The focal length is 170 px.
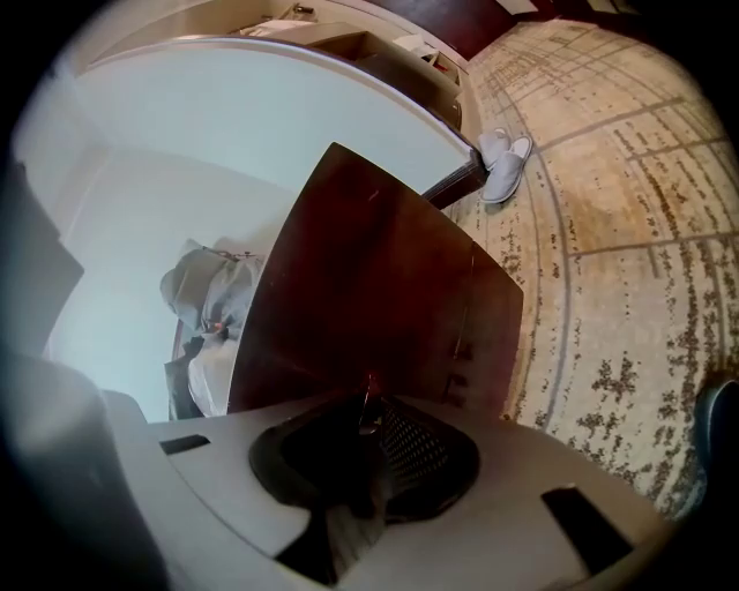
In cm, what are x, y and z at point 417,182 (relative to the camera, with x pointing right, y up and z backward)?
(17.9, 45.4, -58.3)

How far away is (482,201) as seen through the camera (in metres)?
0.466

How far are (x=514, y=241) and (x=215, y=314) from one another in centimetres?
83.0

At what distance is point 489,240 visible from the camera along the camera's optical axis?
41.7 cm

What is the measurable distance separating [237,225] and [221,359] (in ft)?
2.291

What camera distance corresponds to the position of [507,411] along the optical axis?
245 mm

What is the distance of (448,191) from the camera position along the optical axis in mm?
554

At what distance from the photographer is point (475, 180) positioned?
0.467m

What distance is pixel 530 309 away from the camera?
277 millimetres

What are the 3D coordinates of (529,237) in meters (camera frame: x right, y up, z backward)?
(0.368, 0.150, -0.310)

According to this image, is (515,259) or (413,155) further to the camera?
(413,155)

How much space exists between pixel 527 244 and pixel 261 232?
3.304 feet

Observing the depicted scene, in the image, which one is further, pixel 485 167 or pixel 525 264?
pixel 485 167

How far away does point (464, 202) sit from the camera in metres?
0.537

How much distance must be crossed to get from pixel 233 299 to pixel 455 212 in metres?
0.789

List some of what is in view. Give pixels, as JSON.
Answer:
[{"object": "drawer", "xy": [370, 287]}]

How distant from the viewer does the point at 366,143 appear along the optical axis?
473mm

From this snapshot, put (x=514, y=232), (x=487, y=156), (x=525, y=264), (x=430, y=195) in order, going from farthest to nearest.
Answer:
(x=430, y=195)
(x=487, y=156)
(x=514, y=232)
(x=525, y=264)
